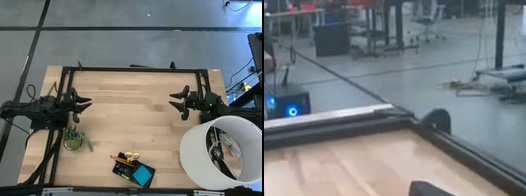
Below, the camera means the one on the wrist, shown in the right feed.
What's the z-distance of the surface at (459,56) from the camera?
471.9 cm
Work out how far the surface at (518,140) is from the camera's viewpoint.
295.9 cm
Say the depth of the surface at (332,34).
470.3 cm
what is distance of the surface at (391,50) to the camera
491.1 cm
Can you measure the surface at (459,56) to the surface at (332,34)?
138.9 cm
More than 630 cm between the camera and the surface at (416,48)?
no
